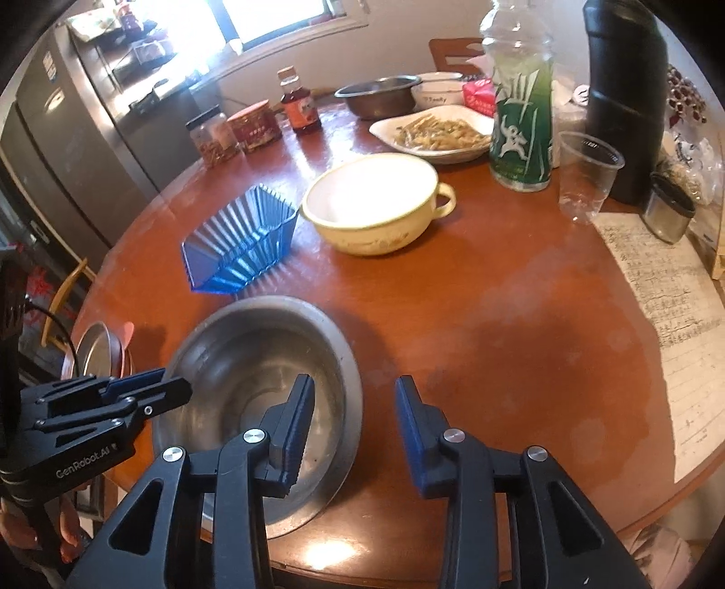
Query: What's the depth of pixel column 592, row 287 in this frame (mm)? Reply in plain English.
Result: About 158 millimetres.
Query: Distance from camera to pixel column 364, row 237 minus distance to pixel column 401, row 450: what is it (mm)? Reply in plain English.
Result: Something like 52 millimetres.
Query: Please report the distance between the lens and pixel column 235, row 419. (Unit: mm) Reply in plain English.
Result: Pixel column 235, row 419 sits about 175 millimetres away.
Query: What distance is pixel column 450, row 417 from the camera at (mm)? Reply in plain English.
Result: 145 millimetres.
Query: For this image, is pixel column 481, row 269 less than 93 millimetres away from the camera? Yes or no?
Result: No
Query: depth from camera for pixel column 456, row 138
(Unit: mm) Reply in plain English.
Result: Roughly 294 millimetres.
